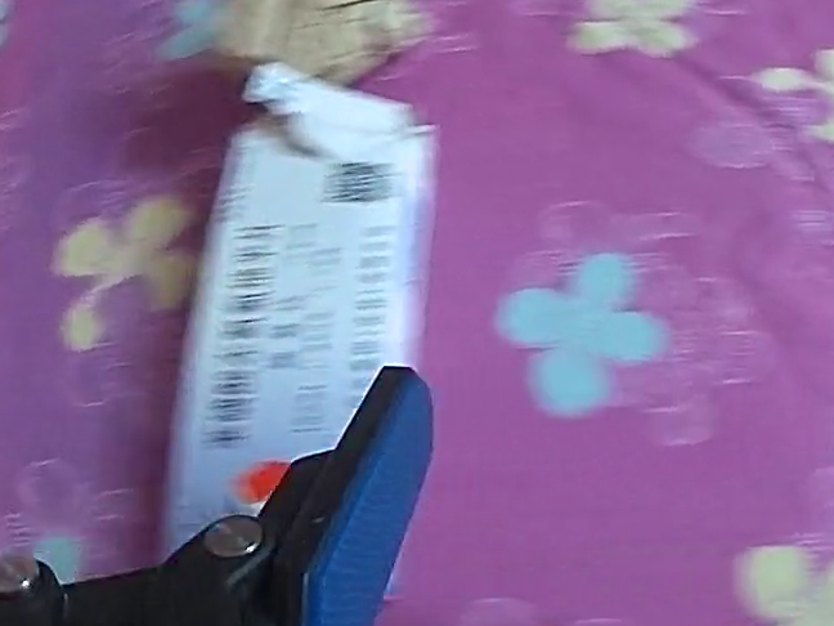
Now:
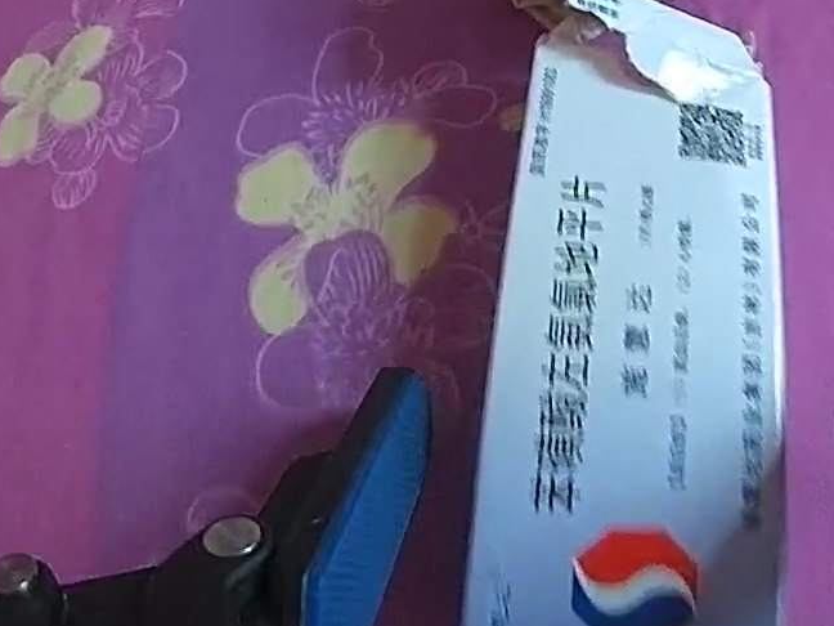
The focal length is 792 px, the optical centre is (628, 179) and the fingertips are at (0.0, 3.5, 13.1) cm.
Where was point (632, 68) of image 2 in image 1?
[296, 141]
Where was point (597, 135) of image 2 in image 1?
[272, 191]
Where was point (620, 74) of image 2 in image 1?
[291, 145]
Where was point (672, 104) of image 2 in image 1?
[326, 164]
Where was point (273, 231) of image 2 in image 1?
[80, 280]
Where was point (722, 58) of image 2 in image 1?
[372, 125]
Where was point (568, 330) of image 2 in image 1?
[237, 329]
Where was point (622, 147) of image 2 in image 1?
[288, 197]
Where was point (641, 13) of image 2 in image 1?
[316, 98]
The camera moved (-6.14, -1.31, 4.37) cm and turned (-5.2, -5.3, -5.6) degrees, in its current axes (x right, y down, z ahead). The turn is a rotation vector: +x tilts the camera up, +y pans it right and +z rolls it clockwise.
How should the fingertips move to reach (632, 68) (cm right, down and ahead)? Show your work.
Same point in image 1: (296, 141)
Lens distortion: too large to triangulate
Depth ≈ 14.4 cm
Right of the camera = (x - centre x) × depth / focal length = (632 - 628) × 14.4 / 792 = 0.1 cm
Down from the camera = (y - centre y) × depth / focal length = (68 - 179) × 14.4 / 792 = -2.0 cm
From the fingertips = (right, down, depth) - fingertips = (0.1, -2.0, 14.4) - (0.0, 3.5, 13.1) = (0.1, -5.5, 1.3) cm
If I closed now, would that point be between the fingertips? no
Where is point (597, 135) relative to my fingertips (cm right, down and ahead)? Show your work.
Same point in image 1: (272, 191)
Lens distortion: too large to triangulate
Depth ≈ 13.7 cm
Right of the camera = (x - centre x) × depth / focal length = (597 - 628) × 13.7 / 792 = -0.5 cm
Down from the camera = (y - centre y) × depth / focal length = (135 - 179) × 13.7 / 792 = -0.8 cm
From the fingertips = (right, down, depth) - fingertips = (-0.5, -0.8, 13.7) - (0.0, 3.5, 13.1) = (-0.5, -4.3, 0.6) cm
If I closed now, would that point be between the fingertips? no
